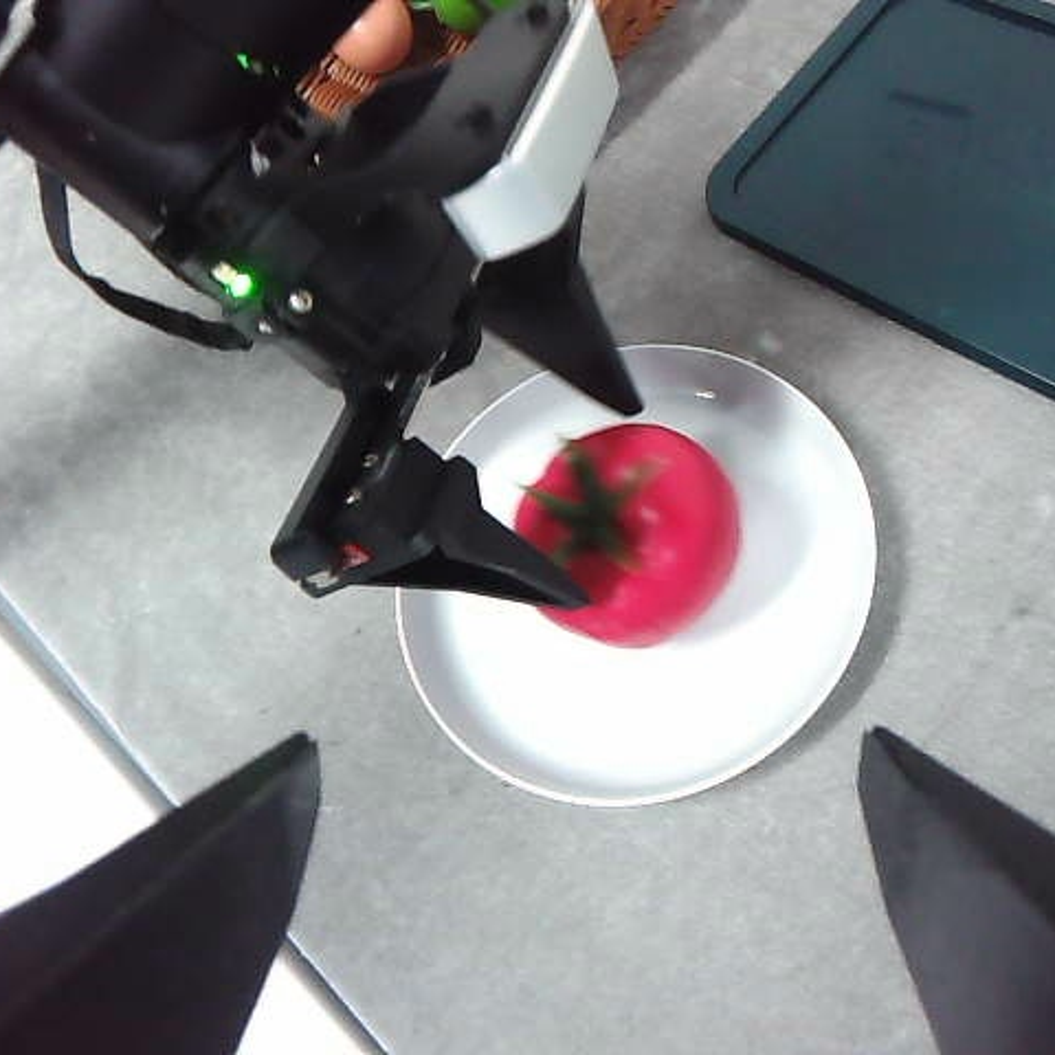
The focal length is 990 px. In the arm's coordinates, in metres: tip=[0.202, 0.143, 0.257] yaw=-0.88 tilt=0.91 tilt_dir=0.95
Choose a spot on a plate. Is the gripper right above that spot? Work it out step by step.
Plate: at (748, 684)
Where the gripper would land: (811, 950)
Offset right in the image ≈ -0.013 m
Offset up in the image ≈ 0.087 m
Image right, in the arm's axes = (cos(yaw), sin(yaw)) = (cos(-0.88), sin(-0.88)) = (0.637, -0.771)
Image up, in the arm's axes = (-sin(yaw), cos(yaw)) = (0.771, 0.637)
Move = offset right · image right + offset up · image up = -0.013 · (0.637, -0.771) + 0.087 · (0.771, 0.637) = (0.059, 0.065) m
New position = tip + move = (0.202, 0.143) + (0.059, 0.065) = (0.261, 0.208) m
Length of the move = √(0.059² + 0.065²) = 0.088 m
Lined up (within 0.02 m)? 0.088 ≥ 0.02, so no
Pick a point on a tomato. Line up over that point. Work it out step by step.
Tomato: at (629, 535)
Where the gripper would land: (811, 950)
Offset right in the image ≈ -0.040 m
Offset up in the image ≈ 0.123 m
Image right, in the arm's axes = (cos(yaw), sin(yaw)) = (cos(-0.88), sin(-0.88)) = (0.637, -0.771)
Image up, in the arm's axes = (-sin(yaw), cos(yaw)) = (0.771, 0.637)
Move = offset right · image right + offset up · image up = -0.040 · (0.637, -0.771) + 0.123 · (0.771, 0.637) = (0.069, 0.109) m
New position = tip + move = (0.202, 0.143) + (0.069, 0.109) = (0.271, 0.252) m
Length of the move = √(0.069² + 0.109²) = 0.129 m
Already lined up (within 0.02 m)? 0.129 ≥ 0.02, so no
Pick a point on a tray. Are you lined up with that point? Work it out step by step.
Tray: at (1012, 198)
Where the gripper would land: (811, 950)
Offset right in the image ≈ 0.110 m
Offset up in the image ≈ 0.276 m
Image right, in the arm's axes = (cos(yaw), sin(yaw)) = (cos(-0.88), sin(-0.88)) = (0.637, -0.771)
Image up, in the arm's axes = (-sin(yaw), cos(yaw)) = (0.771, 0.637)
Move = offset right · image right + offset up · image up = 0.110 · (0.637, -0.771) + 0.276 · (0.771, 0.637) = (0.283, 0.091) m
New position = tip + move = (0.202, 0.143) + (0.283, 0.091) = (0.485, 0.234) m
Length of the move = √(0.283² + 0.091²) = 0.297 m
Lined up (within 0.02 m)? 0.297 ≥ 0.02, so no
